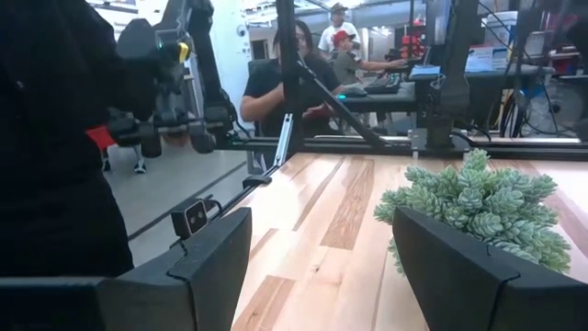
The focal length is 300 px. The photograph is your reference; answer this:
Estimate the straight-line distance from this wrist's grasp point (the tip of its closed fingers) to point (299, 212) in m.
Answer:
0.41

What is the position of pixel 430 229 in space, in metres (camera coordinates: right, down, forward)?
(0.039, 0.018, 0.084)

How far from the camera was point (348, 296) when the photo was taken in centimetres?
32.7

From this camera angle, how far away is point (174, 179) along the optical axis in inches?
122.44

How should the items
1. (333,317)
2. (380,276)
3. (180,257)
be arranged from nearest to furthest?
(180,257)
(333,317)
(380,276)

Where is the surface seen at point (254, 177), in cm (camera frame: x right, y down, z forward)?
(-8.8, 2.3, 65.6)

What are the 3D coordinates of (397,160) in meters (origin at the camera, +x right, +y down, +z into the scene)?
(0.243, -0.017, 0.702)

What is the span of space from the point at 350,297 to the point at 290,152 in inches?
20.97

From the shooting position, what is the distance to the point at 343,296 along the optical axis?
328 mm

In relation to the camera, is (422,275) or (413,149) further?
(413,149)

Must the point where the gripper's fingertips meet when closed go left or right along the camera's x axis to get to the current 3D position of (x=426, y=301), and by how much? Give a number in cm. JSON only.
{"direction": "right", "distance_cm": 2.7}

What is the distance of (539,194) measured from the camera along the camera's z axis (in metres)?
0.24

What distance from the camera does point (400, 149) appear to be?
0.74m

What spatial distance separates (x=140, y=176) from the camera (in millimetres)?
3290

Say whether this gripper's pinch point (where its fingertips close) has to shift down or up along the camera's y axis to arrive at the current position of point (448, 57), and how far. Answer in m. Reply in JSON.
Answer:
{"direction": "up", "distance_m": 0.243}

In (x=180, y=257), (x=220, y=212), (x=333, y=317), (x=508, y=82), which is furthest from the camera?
(x=508, y=82)

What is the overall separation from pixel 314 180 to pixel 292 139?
21.8cm

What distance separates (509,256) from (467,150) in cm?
69.8

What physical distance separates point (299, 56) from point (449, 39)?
34.4 cm

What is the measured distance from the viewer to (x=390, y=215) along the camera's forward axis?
0.29 m

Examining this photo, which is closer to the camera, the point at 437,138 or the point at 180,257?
the point at 180,257

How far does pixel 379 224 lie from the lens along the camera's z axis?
45.2cm

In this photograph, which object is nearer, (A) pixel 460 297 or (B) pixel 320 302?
(A) pixel 460 297

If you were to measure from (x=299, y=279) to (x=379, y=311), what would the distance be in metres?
0.10

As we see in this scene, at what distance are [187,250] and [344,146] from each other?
748 millimetres

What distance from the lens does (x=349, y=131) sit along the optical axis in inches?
33.75

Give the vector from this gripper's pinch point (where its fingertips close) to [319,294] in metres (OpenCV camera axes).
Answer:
(0.018, 0.124, 0.225)
